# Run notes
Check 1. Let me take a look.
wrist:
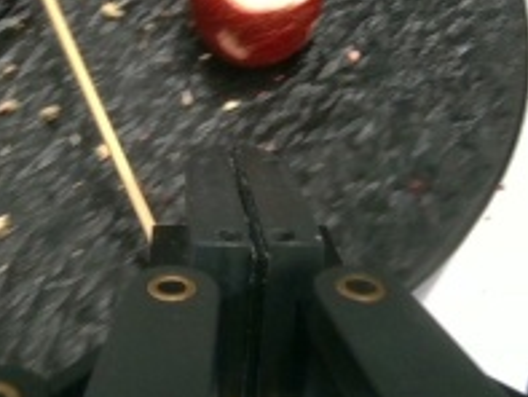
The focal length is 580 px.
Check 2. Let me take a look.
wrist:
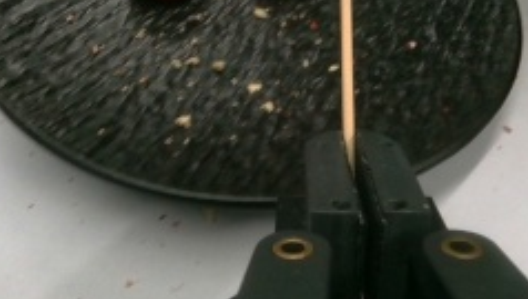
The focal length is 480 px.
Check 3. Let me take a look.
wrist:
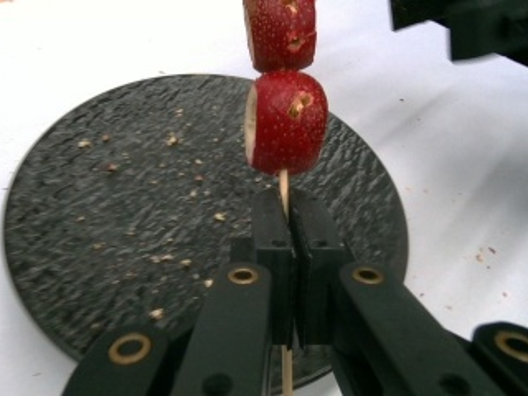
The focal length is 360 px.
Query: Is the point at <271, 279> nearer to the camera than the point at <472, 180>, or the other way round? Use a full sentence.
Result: Between the point at <472, 180> and the point at <271, 279>, the lens is nearest to the point at <271, 279>.
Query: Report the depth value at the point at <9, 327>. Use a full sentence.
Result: Seen from the camera, the point at <9, 327> lies at a depth of 0.152m.
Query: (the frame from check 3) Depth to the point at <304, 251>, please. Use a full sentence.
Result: The point at <304, 251> sits 0.080m from the camera.
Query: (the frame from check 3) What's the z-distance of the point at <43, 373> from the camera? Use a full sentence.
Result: The point at <43, 373> appears at a camera distance of 0.144m.
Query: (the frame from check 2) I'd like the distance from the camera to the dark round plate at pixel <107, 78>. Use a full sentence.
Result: The scene depth at the dark round plate at pixel <107, 78> is 0.165m.
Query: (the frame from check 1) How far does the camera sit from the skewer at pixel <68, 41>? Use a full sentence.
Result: The distance from the camera to the skewer at pixel <68, 41> is 0.134m.
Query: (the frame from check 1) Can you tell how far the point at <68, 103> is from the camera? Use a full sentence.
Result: The camera is separated from the point at <68, 103> by 0.128m.
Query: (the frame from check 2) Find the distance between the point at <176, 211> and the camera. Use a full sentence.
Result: The camera is separated from the point at <176, 211> by 0.154m.
